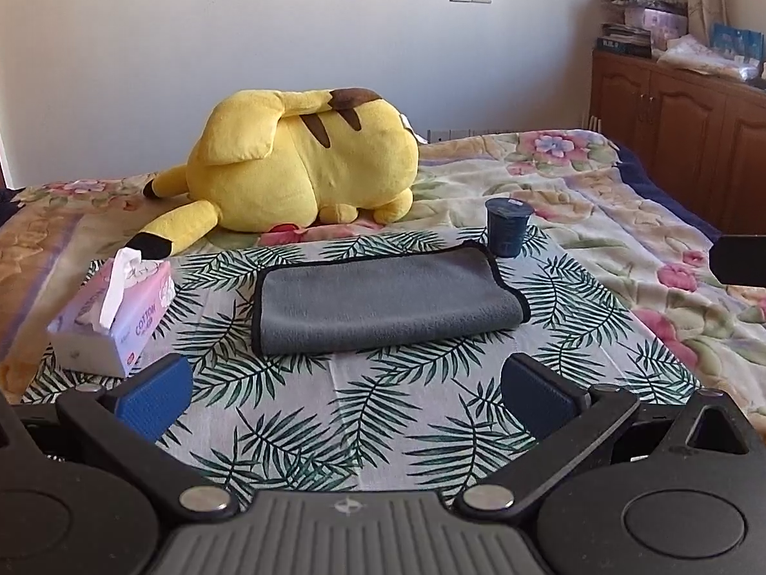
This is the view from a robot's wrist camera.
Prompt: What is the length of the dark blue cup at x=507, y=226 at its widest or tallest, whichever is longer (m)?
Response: about 0.085 m

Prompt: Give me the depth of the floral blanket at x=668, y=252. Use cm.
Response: about 67.9 cm

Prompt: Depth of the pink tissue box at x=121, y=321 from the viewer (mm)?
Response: about 434 mm

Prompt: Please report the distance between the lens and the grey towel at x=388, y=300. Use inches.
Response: about 21.3 in

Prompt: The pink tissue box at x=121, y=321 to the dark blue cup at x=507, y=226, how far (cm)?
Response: about 49.0 cm

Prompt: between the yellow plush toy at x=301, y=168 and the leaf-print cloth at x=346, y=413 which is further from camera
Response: the yellow plush toy

